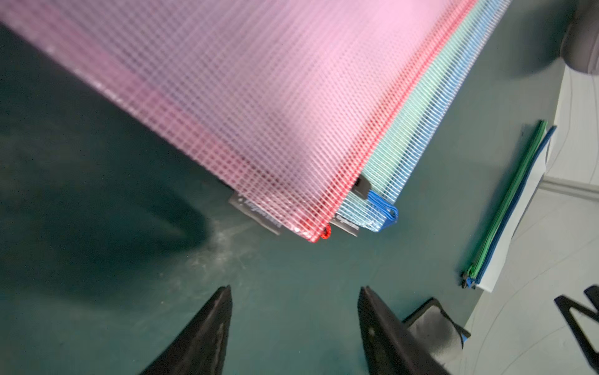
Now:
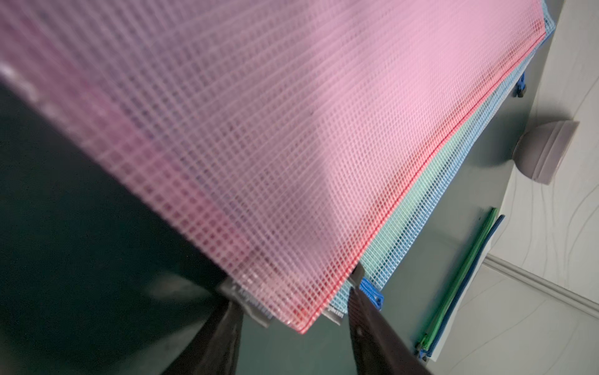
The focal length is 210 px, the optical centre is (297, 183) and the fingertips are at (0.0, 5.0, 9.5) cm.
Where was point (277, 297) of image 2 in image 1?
[281, 209]
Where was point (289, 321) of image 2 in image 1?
[296, 229]
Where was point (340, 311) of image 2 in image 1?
[354, 223]
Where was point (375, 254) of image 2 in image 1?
[381, 169]
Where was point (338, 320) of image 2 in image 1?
[354, 231]
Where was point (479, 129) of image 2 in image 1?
[487, 21]
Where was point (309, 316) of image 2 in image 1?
[316, 226]
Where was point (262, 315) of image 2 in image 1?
[271, 224]
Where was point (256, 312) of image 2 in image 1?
[265, 221]
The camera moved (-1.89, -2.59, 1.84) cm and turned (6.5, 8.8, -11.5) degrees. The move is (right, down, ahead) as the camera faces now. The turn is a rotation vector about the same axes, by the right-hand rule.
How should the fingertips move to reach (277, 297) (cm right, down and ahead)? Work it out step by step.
Same point in image 1: (281, 209)
Lens distortion: small
Corrected for the turn = (281, 209) rotated by (-6.5, -8.8, 11.5) degrees = (240, 227)
Parallax in y = 227 - 297 = -70 px
Pixels from centre = 227 - 183 = 44 px
Depth = (focal length * move down - pixels from centre * move ahead) / parallax = (210 * (-2.59) - 44 * 1.84) / (-70) = (-543.9 - 80.96) / (-70) = -624.86 / (-70) = 8.9 cm
Right of the camera ≈ -0.8 cm
Down from the camera ≈ 4.5 cm
From the fingertips = (right, down, depth) - fingertips = (-0.8, 4.5, 8.9) - (0.0, 5.0, 9.5) = (-0.8, -0.5, -0.6) cm
Would closing now pinch that exact spot? yes
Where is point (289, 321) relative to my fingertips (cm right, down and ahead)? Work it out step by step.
Same point in image 1: (296, 229)
Lens distortion: small
Corrected for the turn = (296, 229) rotated by (-6.5, -8.8, 11.5) degrees = (251, 251)
Parallax in y = 251 - 321 = -70 px
Pixels from centre = 251 - 183 = 68 px
Depth = (focal length * move down - pixels from centre * move ahead) / parallax = (210 * (-2.59) - 68 * 1.84) / (-70) = (-543.9 - 125.12) / (-70) = -669.02 / (-70) = 9.6 cm
Right of the camera ≈ -0.4 cm
Down from the camera ≈ 5.9 cm
From the fingertips = (right, down, depth) - fingertips = (-0.4, 5.9, 9.6) - (0.0, 5.0, 9.5) = (-0.4, 0.9, 0.1) cm
Would closing now pinch that exact spot? yes
